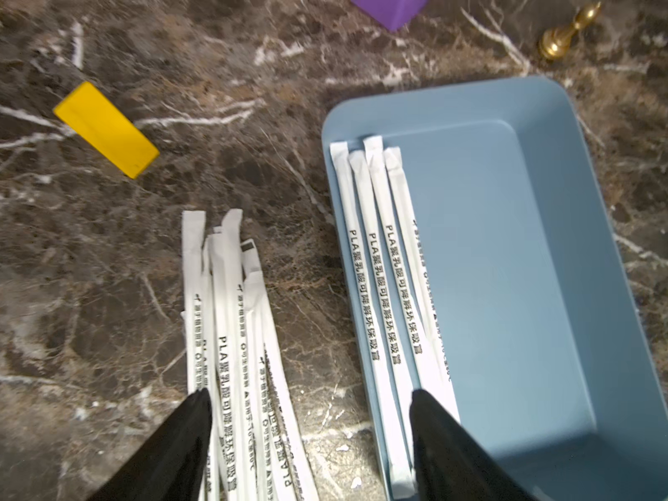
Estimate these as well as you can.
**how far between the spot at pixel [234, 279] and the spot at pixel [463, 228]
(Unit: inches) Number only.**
7.2

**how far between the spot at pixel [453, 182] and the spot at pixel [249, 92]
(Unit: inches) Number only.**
7.2

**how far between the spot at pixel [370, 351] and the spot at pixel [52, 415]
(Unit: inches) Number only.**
8.8

